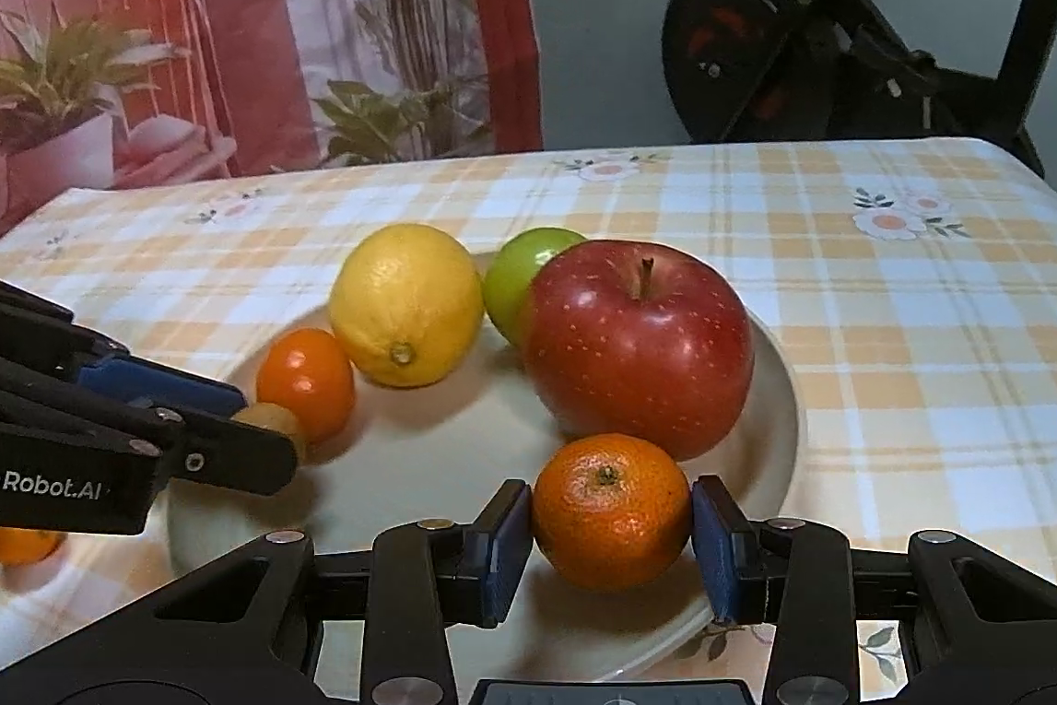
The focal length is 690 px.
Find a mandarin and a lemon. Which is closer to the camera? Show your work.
Mandarin: pixel (610, 508), depth ≈ 12.9 cm
Lemon: pixel (407, 303), depth ≈ 21.5 cm
Compare the depths: 12.9 < 21.5
Closer: mandarin
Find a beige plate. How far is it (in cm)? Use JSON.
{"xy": [773, 416], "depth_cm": 19.1}
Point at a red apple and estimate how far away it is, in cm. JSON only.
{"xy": [640, 349], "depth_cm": 17.0}
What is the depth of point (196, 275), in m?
0.357
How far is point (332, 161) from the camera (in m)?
0.866
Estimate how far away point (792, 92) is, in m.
1.198
